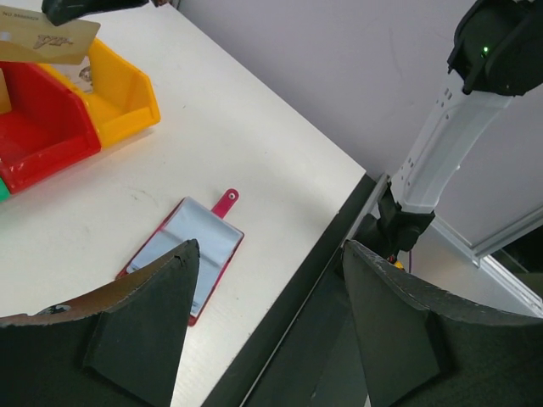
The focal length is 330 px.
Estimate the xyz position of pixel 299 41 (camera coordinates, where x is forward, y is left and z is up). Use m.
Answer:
(0.791, -0.061, 0.399)

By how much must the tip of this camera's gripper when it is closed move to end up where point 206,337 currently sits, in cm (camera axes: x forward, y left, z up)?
(22.9, 7.5, -12.9)

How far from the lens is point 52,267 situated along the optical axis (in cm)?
34.2

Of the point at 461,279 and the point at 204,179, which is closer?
the point at 204,179

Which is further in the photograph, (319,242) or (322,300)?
(319,242)

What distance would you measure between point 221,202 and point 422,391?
44.5 cm

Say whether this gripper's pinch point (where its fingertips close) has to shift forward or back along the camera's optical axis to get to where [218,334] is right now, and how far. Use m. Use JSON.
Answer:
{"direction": "forward", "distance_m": 0.238}

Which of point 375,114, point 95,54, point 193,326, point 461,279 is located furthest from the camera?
point 375,114

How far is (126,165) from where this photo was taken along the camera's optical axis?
0.47m

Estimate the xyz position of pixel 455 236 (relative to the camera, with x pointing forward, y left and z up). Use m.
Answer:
(0.800, -0.440, -0.068)

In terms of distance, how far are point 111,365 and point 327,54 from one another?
82.3 centimetres

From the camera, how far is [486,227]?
0.77m

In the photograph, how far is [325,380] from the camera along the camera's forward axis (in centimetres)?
41.2

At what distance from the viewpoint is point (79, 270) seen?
0.35 meters

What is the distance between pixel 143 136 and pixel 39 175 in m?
0.18

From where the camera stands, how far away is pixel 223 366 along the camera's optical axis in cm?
36.9

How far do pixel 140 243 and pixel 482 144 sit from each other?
691 mm

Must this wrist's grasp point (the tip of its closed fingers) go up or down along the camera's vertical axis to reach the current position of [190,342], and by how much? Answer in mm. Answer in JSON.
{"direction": "down", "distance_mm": 131}

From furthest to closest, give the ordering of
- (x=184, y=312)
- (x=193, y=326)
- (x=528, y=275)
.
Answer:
(x=528, y=275) → (x=193, y=326) → (x=184, y=312)

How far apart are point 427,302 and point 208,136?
0.56 m

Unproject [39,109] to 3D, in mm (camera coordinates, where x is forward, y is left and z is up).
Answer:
(417, 296, 125)

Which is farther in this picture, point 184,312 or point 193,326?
point 193,326

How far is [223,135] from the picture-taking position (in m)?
0.62

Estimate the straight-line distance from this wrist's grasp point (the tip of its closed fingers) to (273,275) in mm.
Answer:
340

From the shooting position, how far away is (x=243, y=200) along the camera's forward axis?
539mm

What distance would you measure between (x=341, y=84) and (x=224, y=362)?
0.67 meters

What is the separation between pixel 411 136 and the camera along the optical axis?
0.77m
